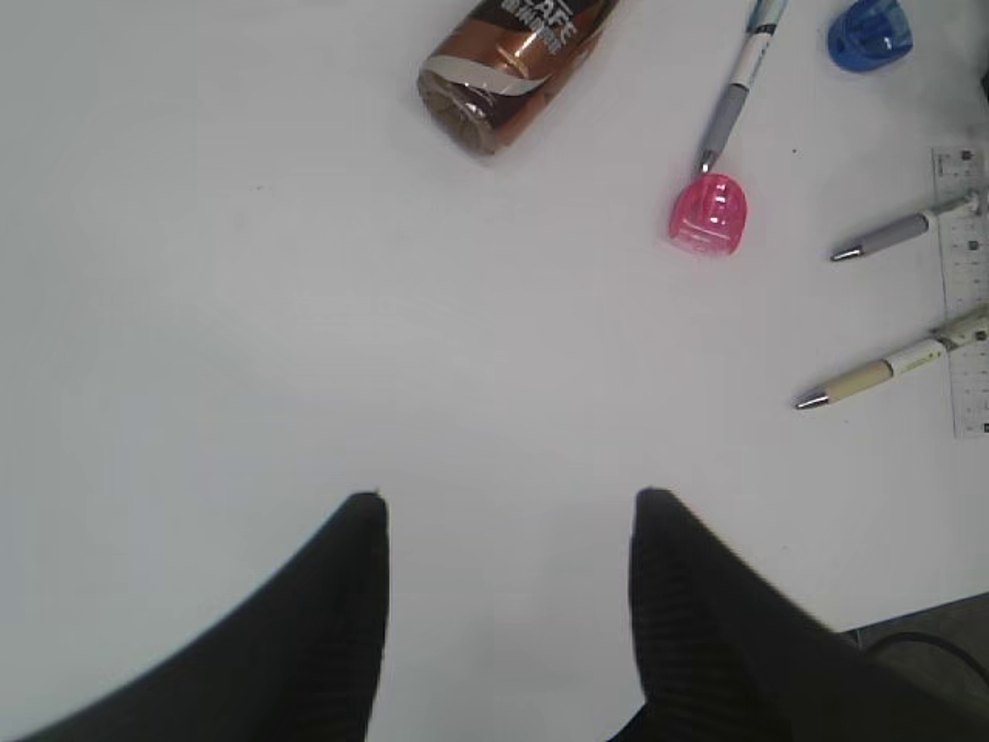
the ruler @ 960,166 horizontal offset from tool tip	26 cm right
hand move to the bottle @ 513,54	0 cm right, 7 cm up and 28 cm forward
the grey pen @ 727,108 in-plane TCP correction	12 cm right and 4 cm up
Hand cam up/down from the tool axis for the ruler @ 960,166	up
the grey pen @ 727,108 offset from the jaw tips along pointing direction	33 cm
